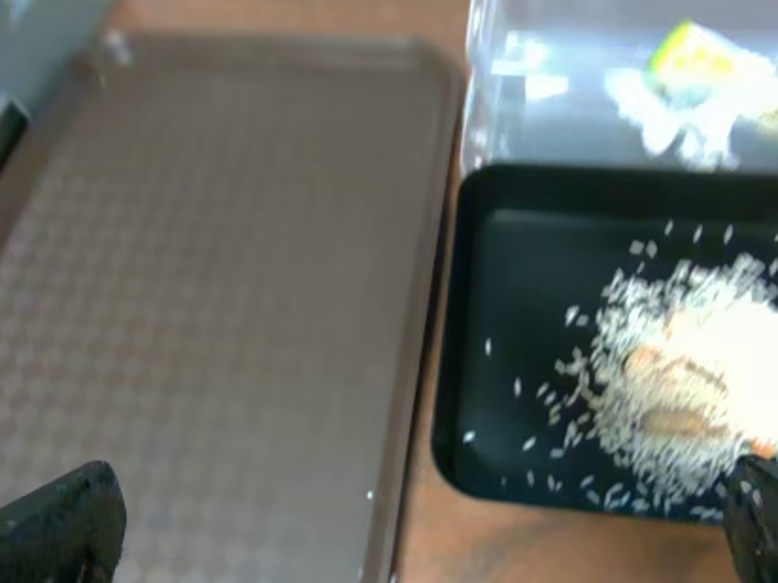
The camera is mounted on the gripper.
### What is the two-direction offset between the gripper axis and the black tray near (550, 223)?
right 0.082 m, then down 0.047 m

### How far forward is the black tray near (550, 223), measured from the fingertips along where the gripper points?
roughly 0.283 m

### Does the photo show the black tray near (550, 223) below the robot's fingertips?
no

